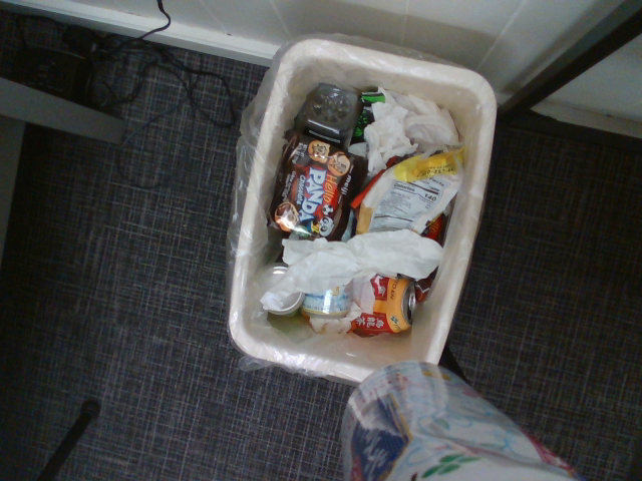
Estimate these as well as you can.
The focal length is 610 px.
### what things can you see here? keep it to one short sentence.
a bin with a clear liner, crumpled tissues, a hello panda packet, a drink can, food wrappers, some black cables and a shiny printed package.

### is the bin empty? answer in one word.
no

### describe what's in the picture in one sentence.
it's a view from above of an off-white bin full of rubbish on a dark grey carpet, with a shiny printed package held near the bottom edge.

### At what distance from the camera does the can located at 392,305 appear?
~71.7 cm

